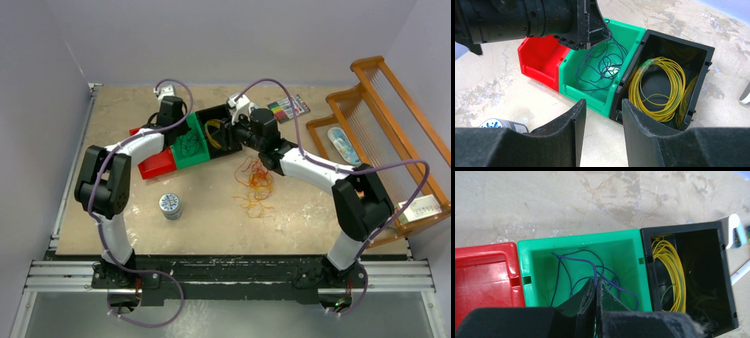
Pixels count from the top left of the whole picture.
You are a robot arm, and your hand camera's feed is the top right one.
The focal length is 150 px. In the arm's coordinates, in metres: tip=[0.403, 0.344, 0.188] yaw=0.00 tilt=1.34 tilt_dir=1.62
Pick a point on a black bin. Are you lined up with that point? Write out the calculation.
Black bin: pixel (702, 76)
Going straight down, the gripper lands at: (619, 129)
Offset right in the image ~ 0.140 m
Offset up in the image ~ 0.064 m
Image right, in the arm's axes = (cos(yaw), sin(yaw)) = (cos(0.00), sin(0.00)) = (1.000, 0.000)
Image up, in the arm's axes = (-sin(yaw), cos(yaw)) = (0.000, 1.000)
Move = offset right * image right + offset up * image up = 0.140 * (1.000, 0.000) + 0.064 * (0.000, 1.000) = (0.140, 0.064) m
New position = tip + move = (0.403, 0.344) + (0.140, 0.064) = (0.543, 0.408) m
Distance to move = sqrt(0.140**2 + 0.064**2) = 0.154 m
Lined up (within 0.02 m)? 0.154 >= 0.02, so no
